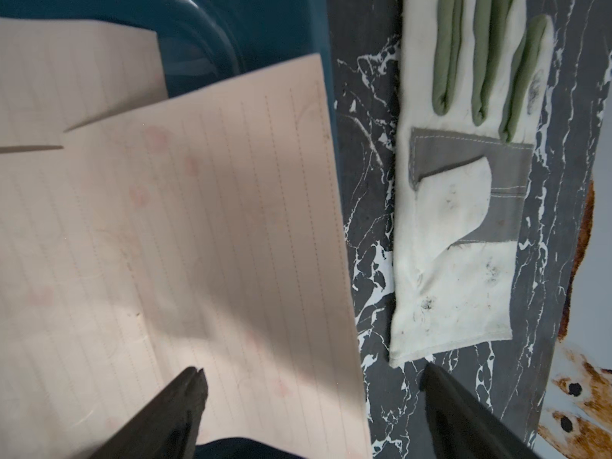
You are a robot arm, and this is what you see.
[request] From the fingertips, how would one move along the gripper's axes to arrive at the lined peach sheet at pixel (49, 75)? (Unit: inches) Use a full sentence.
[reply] From the current fingertip position, the lined peach sheet at pixel (49, 75) is reached by moving 3.9 inches left, 3.7 inches up and 1.8 inches forward.
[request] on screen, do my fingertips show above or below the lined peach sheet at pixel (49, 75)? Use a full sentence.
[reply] The fingertips appear below the lined peach sheet at pixel (49, 75) in the frame.
